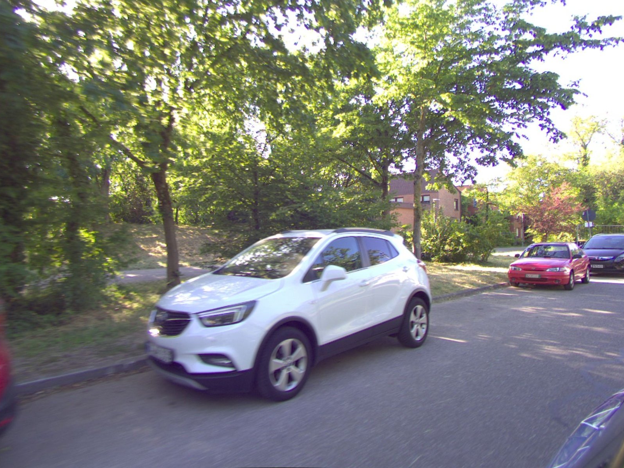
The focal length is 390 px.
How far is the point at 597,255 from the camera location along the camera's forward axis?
15.9 metres

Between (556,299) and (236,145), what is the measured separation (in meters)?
9.47

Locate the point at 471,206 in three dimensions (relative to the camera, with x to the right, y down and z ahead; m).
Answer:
(21.79, -3.62, 55.11)

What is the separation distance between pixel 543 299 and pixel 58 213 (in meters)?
10.6

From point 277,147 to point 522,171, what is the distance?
34751 millimetres

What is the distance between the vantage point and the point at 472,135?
17194 mm

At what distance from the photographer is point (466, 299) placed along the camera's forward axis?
31.9 feet

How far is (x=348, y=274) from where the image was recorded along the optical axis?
15.0 feet

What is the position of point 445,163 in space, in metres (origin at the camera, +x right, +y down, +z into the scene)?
(6.07, -3.11, 18.29)

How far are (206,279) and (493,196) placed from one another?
25.8 meters

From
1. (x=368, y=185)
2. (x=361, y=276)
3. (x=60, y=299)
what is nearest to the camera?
(x=361, y=276)

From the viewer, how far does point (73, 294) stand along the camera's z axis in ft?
20.9

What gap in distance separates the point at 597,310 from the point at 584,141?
146 ft

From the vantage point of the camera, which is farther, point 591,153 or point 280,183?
point 591,153

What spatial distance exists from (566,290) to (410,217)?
32.1 meters

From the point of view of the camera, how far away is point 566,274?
11.5 m

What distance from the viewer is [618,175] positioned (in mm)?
43769

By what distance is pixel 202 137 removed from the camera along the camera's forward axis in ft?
20.9

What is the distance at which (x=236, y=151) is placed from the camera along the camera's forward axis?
12.6 m

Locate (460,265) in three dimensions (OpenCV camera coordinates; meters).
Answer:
(6.40, 1.30, 17.44)

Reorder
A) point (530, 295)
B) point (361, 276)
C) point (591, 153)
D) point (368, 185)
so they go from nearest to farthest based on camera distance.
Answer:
1. point (361, 276)
2. point (530, 295)
3. point (368, 185)
4. point (591, 153)

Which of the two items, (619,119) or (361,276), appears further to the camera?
(619,119)

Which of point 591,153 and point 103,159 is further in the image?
point 591,153
